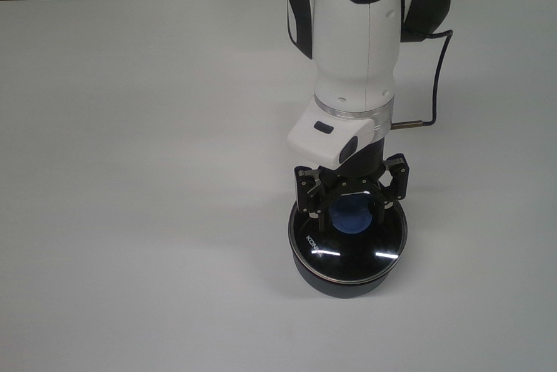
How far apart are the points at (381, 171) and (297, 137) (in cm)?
14.7
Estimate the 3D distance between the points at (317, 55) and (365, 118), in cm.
8.2
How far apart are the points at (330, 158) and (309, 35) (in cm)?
12.9
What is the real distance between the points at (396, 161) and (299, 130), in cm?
16.3
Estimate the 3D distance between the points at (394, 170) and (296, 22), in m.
0.222
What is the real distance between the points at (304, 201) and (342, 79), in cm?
20.0
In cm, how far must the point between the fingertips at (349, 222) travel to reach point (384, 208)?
5.5
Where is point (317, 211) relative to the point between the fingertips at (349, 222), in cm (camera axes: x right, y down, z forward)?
-4.5, -1.5, -4.6
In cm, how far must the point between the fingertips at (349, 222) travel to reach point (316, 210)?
6.7
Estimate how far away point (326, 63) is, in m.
0.543
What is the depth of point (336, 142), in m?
0.569
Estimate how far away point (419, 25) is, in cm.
60.9
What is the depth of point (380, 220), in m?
0.751
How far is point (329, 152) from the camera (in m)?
0.565
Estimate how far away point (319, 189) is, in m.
0.718
